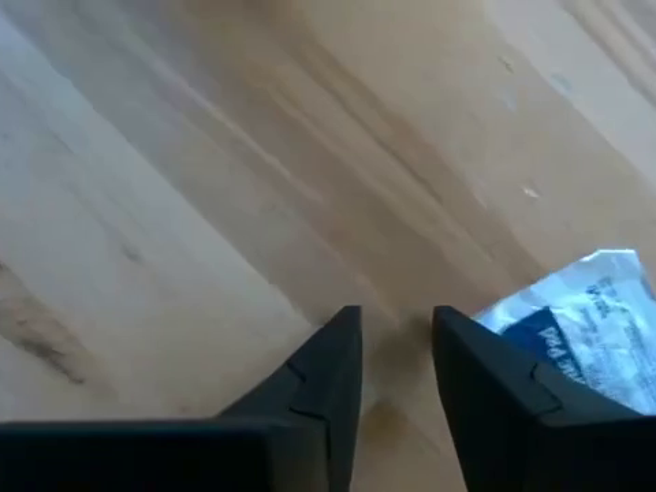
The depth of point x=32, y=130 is 12 cm.
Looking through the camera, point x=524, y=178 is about 12 cm away.
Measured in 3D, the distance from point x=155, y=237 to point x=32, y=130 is 4 cm.
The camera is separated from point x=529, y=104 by 12 cm.
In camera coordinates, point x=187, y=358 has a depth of 12 cm.
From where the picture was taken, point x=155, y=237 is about 12 cm away.
